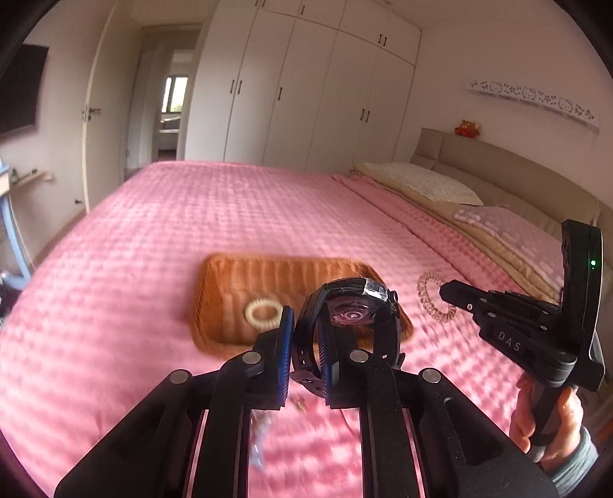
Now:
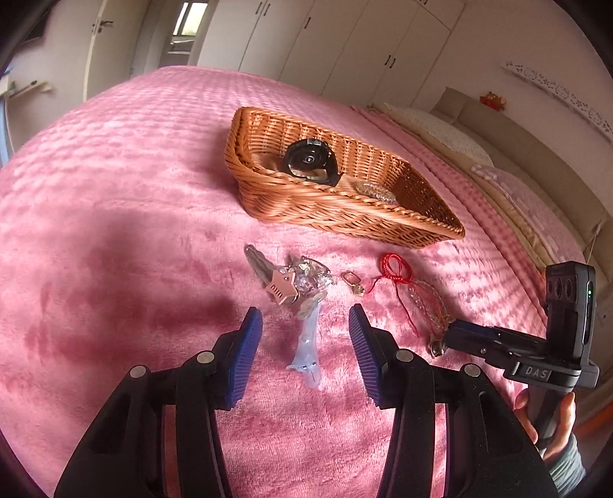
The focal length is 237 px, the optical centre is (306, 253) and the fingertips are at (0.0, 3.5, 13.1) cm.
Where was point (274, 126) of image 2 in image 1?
[237, 267]
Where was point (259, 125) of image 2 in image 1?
[224, 268]
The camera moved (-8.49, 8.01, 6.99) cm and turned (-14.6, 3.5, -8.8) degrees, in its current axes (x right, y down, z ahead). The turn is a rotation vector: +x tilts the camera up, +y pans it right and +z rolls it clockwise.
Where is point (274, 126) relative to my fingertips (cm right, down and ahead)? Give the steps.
Same point in image 1: (237, 267)
Lens distortion: too large to triangulate
Depth ≈ 28.0 cm
Right of the camera ≈ -4.2 cm
Down from the camera ≈ -16.9 cm
From the fingertips = (right, down, depth) − fingertips = (-4.2, -16.9, 28.0) − (0.0, 3.5, 13.1) = (-4.2, -20.4, 14.9) cm
If I closed now, would that point be between the fingertips? no
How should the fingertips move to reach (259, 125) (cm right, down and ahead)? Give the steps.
Same point in image 1: (224, 268)
Lens distortion: too large to triangulate
Depth ≈ 27.1 cm
Right of the camera ≈ -6.1 cm
Down from the camera ≈ -16.8 cm
From the fingertips = (right, down, depth) − fingertips = (-6.1, -16.8, 27.1) − (0.0, 3.5, 13.1) = (-6.1, -20.3, 14.0) cm
If I closed now, would that point be between the fingertips? no
